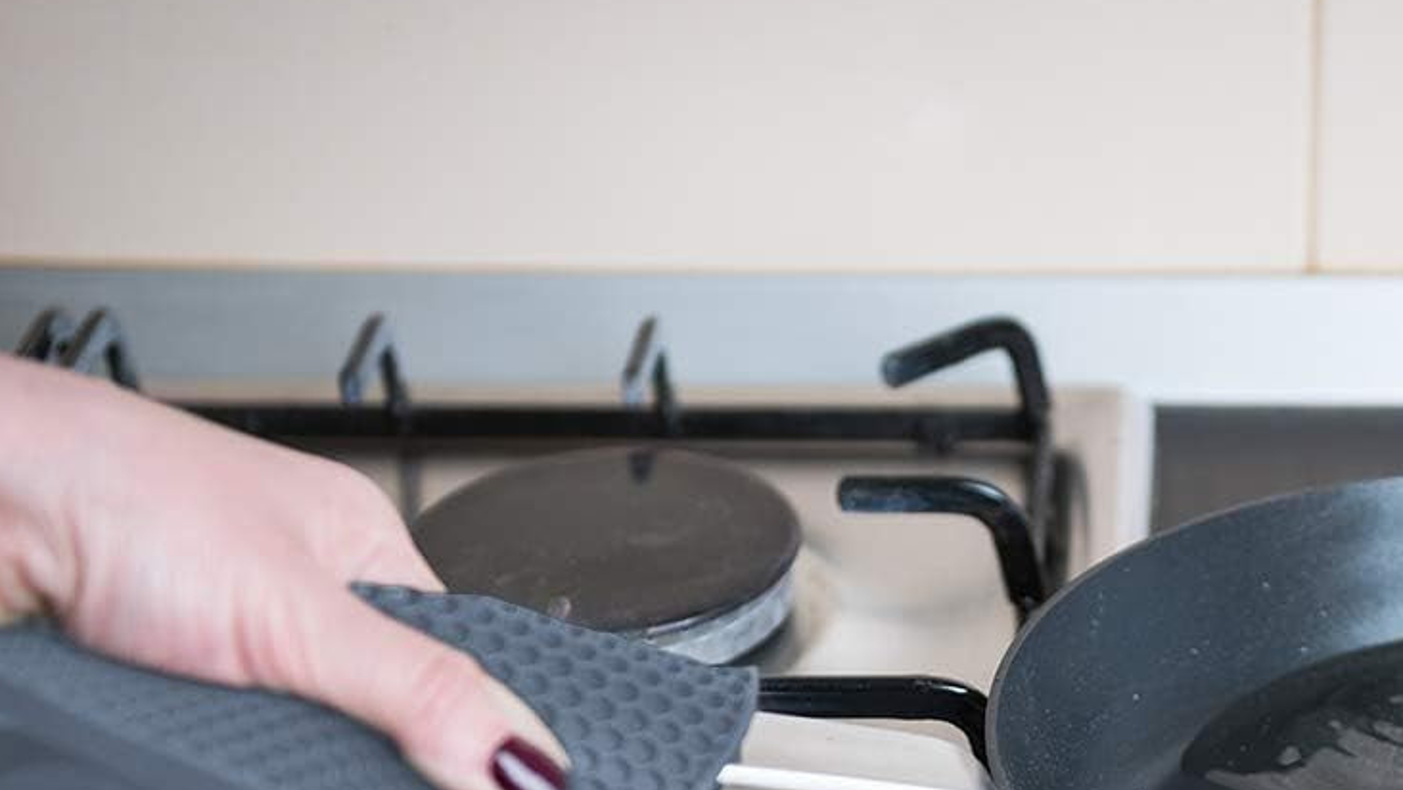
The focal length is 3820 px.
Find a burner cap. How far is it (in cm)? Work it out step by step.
Position in the image: (627, 545)
Edges: (416, 520), (790, 566)
Size in the image = √((790 − 416)² + (566 − 520)²) = 377 px
Actual size ≈ 8.6 cm
Depth = focal length × actual size ÷ size in the image = 3820 × 8.6 ÷ 377 = 87.1 cm
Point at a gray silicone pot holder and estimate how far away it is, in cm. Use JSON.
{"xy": [259, 758], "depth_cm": 63.0}
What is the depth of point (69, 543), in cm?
66.5
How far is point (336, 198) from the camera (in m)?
0.962
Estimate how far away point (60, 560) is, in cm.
66.7
